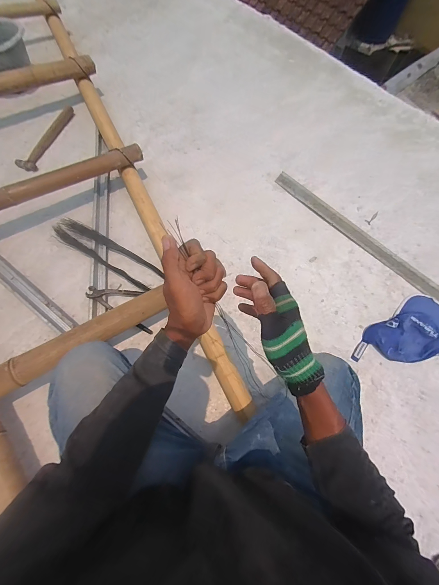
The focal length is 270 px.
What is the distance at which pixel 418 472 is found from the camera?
27.11 inches

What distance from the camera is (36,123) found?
3.493ft

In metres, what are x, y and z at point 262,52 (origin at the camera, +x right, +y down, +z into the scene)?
(0.204, -1.144, 1.278)

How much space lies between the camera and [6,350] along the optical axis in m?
0.743

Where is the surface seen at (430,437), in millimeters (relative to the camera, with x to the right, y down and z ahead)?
(566, 388, 721)

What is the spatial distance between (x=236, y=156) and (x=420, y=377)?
0.965 meters

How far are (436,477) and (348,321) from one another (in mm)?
441

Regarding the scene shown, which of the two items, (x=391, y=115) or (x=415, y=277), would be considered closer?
(x=415, y=277)

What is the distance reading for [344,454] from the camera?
1.182ft

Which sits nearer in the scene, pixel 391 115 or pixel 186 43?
pixel 391 115

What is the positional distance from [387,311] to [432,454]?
394 millimetres

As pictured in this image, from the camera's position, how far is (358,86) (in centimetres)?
120.3

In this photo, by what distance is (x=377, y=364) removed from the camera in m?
0.778

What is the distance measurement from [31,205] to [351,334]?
3.561 feet

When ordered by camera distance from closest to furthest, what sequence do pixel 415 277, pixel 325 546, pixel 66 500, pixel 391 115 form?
pixel 325 546
pixel 66 500
pixel 415 277
pixel 391 115

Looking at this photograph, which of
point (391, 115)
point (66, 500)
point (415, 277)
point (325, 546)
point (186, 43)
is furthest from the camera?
point (186, 43)

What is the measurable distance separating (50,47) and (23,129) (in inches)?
22.35

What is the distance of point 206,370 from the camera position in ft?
2.509

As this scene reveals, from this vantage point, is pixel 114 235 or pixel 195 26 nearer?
pixel 114 235

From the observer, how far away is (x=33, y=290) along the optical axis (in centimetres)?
77.9

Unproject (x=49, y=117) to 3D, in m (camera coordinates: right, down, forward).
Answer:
(-0.693, -0.712, 1.092)

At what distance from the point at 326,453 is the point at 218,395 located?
40.3 centimetres

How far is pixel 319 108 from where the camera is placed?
3.792ft
